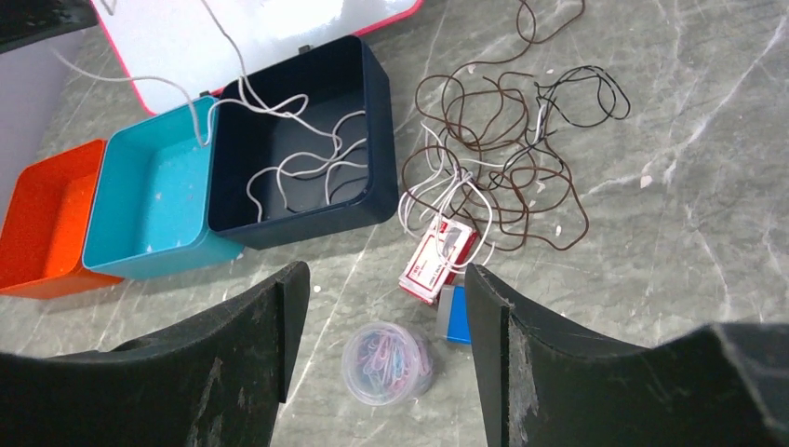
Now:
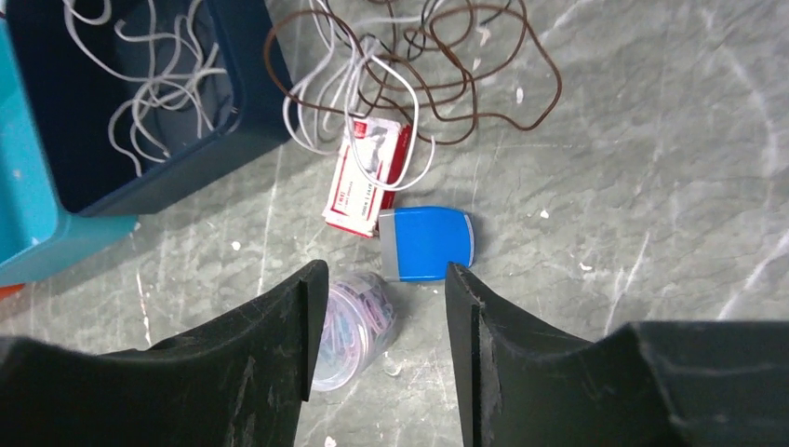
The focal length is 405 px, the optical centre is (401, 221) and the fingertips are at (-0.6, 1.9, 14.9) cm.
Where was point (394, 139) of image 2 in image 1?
[465, 238]
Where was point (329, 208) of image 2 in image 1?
[405, 275]
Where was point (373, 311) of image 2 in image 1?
[422, 356]
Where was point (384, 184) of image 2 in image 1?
[452, 266]
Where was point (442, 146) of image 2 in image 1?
[498, 251]
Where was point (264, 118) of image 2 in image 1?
[378, 202]
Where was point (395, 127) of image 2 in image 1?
[468, 230]
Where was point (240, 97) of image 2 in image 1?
[371, 184]
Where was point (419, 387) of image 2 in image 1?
[437, 436]
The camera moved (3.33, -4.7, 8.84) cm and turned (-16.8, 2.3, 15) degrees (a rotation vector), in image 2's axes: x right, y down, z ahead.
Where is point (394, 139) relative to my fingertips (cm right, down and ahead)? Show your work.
Same point in image 1: (465, 238)
Lens distortion: small
Without the rotation = (465, 238) rotated by (16.8, -2.3, -15) degrees = (437, 103)
Parallax in x = 437 - 394 = 43 px
Pixels from centre = 437 - 401 = 36 px
Depth = (focal length * move right - pixels from centre * move ahead) / parallax = (405 * 3.33 - 36 * 8.84) / 43 = (1348.65 - 318.24) / 43 = 1030.41 / 43 = 24.0 cm
Right of the camera = (x - centre x) * depth / focal length = (394 - 401) * 24.0 / 405 = -0.4 cm
Down from the camera = (y - centre y) * depth / focal length = (139 - 221) * 24.0 / 405 = -4.9 cm
Offset = (right, down, depth) - fingertips = (-0.4, -4.9, 24.0) - (-0.6, 1.9, 14.9) = (0.2, -6.8, 9.1) cm
Between the fingers? no
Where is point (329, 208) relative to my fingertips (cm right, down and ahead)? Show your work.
Same point in image 1: (405, 275)
Lens distortion: small
Without the rotation = (405, 275) rotated by (16.8, -2.3, -15) degrees = (387, 156)
Parallax in x = 387 - 329 = 58 px
Pixels from centre = 387 - 401 = -14 px
Depth = (focal length * move right - pixels from centre * move ahead) / parallax = (405 * 3.33 - (-14) * 8.84) / 58 = (1348.65 - (-123.76)) / 58 = 1472.41 / 58 = 25.4 cm
Right of the camera = (x - centre x) * depth / focal length = (329 - 401) * 25.4 / 405 = -4.5 cm
Down from the camera = (y - centre y) * depth / focal length = (208 - 221) * 25.4 / 405 = -0.8 cm
Offset = (right, down, depth) - fingertips = (-4.5, -0.8, 25.4) - (-0.6, 1.9, 14.9) = (-3.9, -2.7, 10.5) cm
Between the fingers? no
